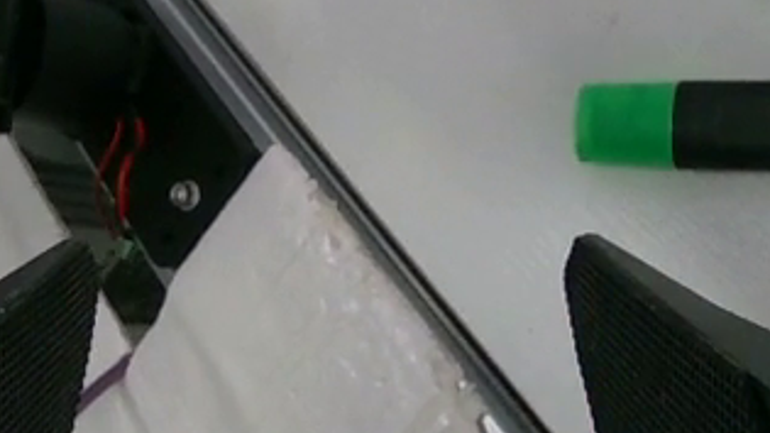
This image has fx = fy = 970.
For a 2 inches opening, is the green cap at pixel <622, 118> narrow enough?
[1] No
[2] Yes
=> 2
How far does the camera sit from the green cap at pixel <622, 118>?
[1] 7.6 inches
[2] 18.4 inches
[3] 11.8 inches
=> 3
